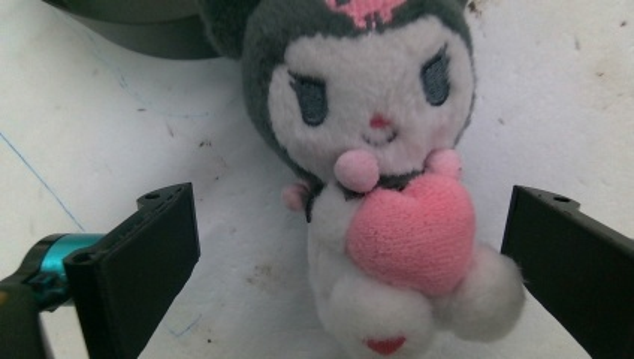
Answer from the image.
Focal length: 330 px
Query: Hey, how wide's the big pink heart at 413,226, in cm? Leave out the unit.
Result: 2.5
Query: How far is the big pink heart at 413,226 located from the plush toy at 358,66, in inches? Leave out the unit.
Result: 1.4
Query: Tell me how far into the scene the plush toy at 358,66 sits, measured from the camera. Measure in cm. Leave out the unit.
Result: 6.8
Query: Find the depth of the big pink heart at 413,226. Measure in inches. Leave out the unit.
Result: 2.6
